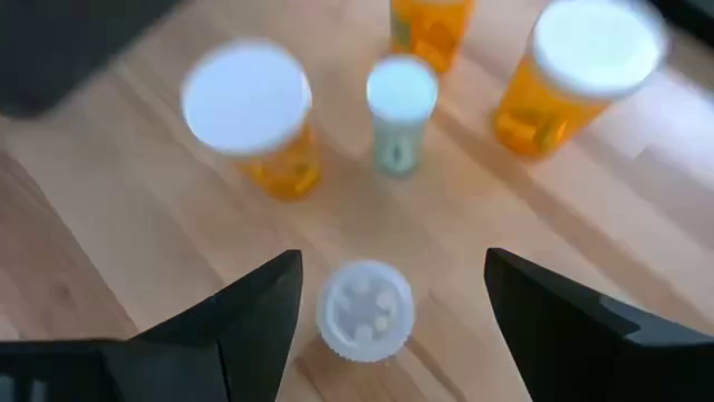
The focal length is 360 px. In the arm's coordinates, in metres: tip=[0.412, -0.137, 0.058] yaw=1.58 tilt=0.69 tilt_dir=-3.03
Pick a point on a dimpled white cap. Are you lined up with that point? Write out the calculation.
Dimpled white cap: pixel (365, 309)
Going straight down, the gripper lands at: (400, 265)
Error right in the picture ≈ -0.011 m
Error up in the picture ≈ -0.014 m
Picture right, in the arm's axes = (cos(yaw), sin(yaw)) = (cos(1.58), sin(1.58)) = (-0.009, 1.000)
Picture up, in the arm's axes = (-sin(yaw), cos(yaw)) = (-1.000, -0.009)
Move = error right * picture right + error up * picture up = -0.011 * (-0.009, 1.000) + (-0.014) * (-1.000, -0.009) = (0.014, -0.011) m
Goal = tip + move = (0.412, -0.137) + (0.014, -0.011) = (0.426, -0.148) m
Length of the move = sqrt(0.014^2 + (-0.011)^2) = 0.018 m
Lined up (within 0.02 m)? 0.018 < 0.02, so yes
